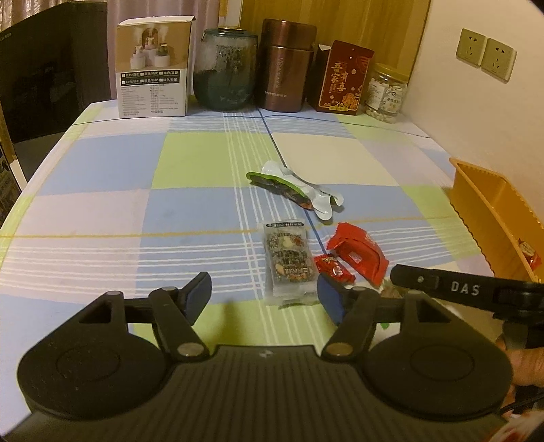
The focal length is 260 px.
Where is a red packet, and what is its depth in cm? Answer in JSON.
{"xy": [352, 243], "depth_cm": 22.2}
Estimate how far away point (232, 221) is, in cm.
25.6
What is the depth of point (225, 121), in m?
0.427
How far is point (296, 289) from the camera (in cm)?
19.0
